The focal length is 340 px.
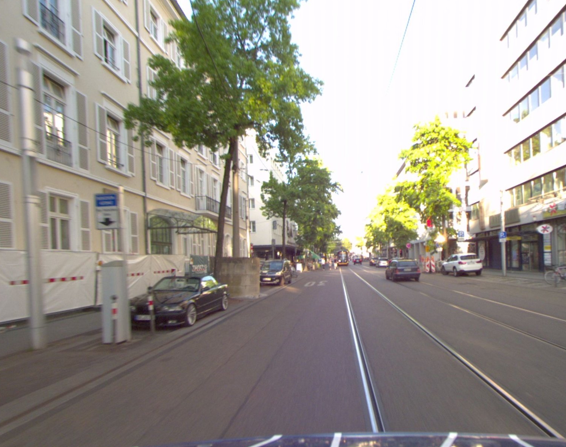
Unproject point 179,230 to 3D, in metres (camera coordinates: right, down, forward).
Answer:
(-5.55, 0.54, 20.64)

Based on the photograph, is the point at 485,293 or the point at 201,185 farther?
the point at 201,185

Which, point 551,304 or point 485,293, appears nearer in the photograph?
point 551,304

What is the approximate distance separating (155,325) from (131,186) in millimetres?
9834

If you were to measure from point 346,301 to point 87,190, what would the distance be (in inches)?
411

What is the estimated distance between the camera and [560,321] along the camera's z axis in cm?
682

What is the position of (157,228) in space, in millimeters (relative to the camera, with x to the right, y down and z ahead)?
(-6207, 396, 18961)

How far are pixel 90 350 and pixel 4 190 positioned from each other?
238 inches

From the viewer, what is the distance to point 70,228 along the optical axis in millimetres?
13285

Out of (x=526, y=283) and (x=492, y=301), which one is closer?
(x=492, y=301)

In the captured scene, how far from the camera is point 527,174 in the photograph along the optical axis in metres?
22.3

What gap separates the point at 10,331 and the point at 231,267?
7766mm

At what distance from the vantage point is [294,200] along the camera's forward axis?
96.9 feet

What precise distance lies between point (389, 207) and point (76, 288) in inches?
1703

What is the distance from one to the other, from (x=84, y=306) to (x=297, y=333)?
7.95 meters

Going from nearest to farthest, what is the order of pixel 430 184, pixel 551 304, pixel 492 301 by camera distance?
pixel 551 304, pixel 492 301, pixel 430 184

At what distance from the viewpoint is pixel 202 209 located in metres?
25.0

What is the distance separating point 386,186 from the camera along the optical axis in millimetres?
51860

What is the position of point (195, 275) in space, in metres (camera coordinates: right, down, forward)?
(-4.73, 3.05, 20.25)

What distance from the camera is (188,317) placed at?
9.16 m

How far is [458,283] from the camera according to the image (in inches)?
706

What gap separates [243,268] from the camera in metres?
16.0

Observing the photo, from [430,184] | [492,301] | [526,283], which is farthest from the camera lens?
[430,184]
